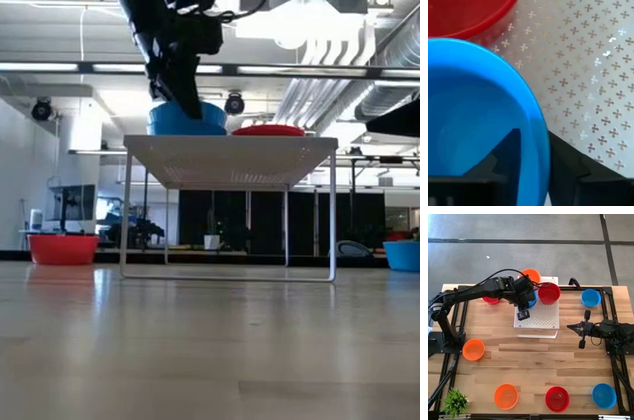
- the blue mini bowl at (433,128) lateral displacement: left by 6.7 cm
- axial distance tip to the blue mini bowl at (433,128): 2.0 cm
